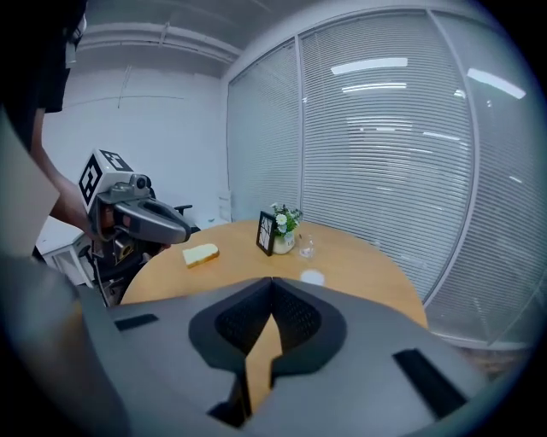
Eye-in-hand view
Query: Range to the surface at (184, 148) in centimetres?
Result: 129.2 cm
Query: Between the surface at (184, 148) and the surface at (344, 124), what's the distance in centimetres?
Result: 169.5 cm
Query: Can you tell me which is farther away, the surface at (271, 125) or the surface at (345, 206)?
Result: the surface at (271, 125)
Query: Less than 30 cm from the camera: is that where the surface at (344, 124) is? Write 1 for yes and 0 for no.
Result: 0
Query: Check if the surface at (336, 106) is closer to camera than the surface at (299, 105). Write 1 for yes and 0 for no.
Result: 1
